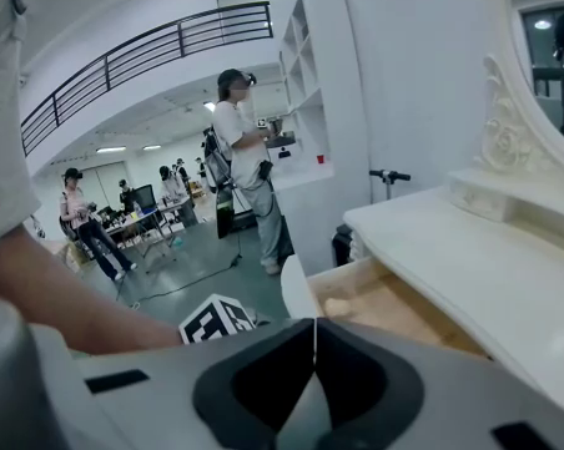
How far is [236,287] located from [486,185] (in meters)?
1.778

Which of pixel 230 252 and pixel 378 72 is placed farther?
pixel 230 252

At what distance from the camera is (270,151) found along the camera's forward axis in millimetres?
2354

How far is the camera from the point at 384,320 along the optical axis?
34.1 cm

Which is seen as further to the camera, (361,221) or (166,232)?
(166,232)

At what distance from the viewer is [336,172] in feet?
3.441

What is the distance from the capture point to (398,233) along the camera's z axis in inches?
14.73

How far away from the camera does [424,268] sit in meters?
0.262

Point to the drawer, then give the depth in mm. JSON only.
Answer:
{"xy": [378, 307], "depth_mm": 376}

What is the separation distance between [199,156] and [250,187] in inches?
141.53

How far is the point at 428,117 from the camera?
0.515 metres

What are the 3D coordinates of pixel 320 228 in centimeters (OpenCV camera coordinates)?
(24.1, 2.5, 118.9)

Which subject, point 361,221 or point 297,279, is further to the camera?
point 361,221

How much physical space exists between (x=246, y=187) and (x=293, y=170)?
1.410 feet

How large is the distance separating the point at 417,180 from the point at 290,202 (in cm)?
68.9

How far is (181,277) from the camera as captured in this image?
2071 millimetres

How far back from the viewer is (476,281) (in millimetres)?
195

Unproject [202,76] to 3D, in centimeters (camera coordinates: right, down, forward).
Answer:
(-134.1, -231.1, 251.1)
